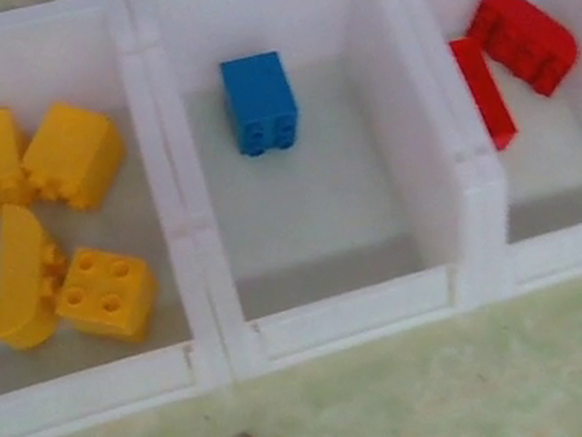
Looking through the camera, the point at column 548, row 72 is about 14 inches away.
The camera sees the point at column 402, row 56 at a depth of 11 inches.
The depth of the point at column 243, row 377 is 11 inches.
The z-distance from the camera to the point at column 509, row 83 is 15 inches.
